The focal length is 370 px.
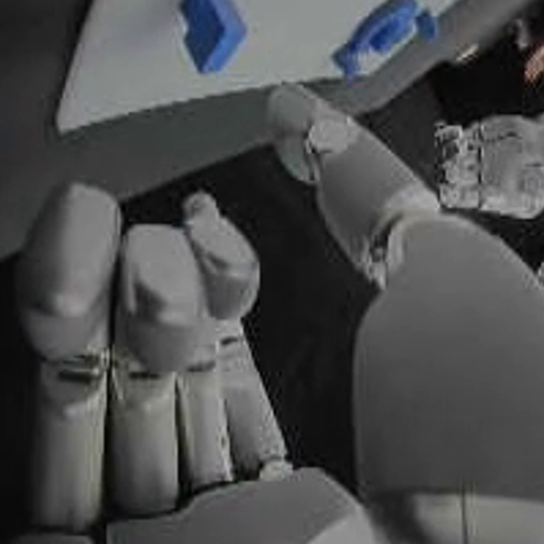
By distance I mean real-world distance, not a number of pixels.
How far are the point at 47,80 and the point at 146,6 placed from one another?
0.048 m

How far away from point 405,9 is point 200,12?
19.9 cm

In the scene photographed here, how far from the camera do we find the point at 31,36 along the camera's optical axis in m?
0.102

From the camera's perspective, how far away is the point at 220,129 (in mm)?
317

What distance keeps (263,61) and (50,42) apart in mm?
147

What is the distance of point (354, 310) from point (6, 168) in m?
0.941

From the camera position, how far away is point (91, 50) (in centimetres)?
12.0

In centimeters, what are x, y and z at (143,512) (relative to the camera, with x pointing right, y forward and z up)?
(-3.2, 8.1, -4.8)

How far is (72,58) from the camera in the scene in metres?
0.125

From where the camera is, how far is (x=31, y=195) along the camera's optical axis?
7.48 inches

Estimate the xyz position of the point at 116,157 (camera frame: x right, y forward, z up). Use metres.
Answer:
(-0.104, 0.228, 0.061)

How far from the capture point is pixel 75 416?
74 mm

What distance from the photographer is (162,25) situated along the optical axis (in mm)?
135

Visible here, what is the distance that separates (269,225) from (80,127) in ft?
2.491

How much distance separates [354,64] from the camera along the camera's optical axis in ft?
0.931

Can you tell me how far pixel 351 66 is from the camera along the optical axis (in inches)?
11.21

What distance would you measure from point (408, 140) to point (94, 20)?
215.4 centimetres

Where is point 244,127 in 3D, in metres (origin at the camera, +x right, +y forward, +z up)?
(-0.028, 0.353, 0.115)
